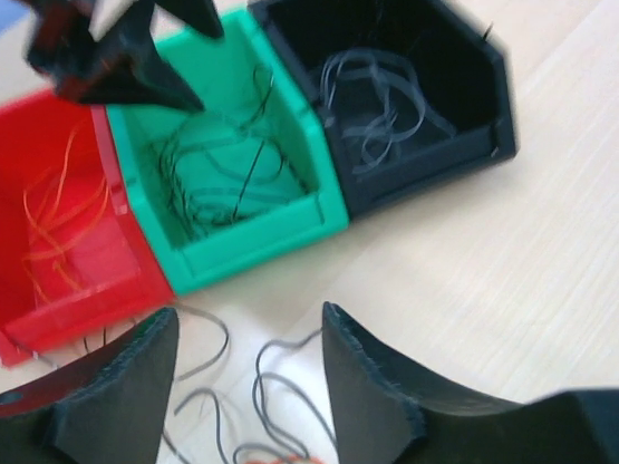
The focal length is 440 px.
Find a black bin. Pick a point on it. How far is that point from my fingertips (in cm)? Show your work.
Where the fingertips would meet: at (248, 315), depth ≈ 14.9 cm
Black bin: at (399, 141), depth ≈ 33.5 cm
Forward = object depth − fingertip depth = 33.5 − 14.9 = 18.6 cm
Right of the fingertips ≈ 10.9 cm
Down from the fingertips ≈ -10.9 cm
Distance = √(forward² + right² + down²) = √(18.6² + 10.9² + (-10.9)²) = 24.2 cm
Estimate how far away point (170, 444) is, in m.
0.267
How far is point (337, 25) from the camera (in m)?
0.360
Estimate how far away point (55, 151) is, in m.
0.356
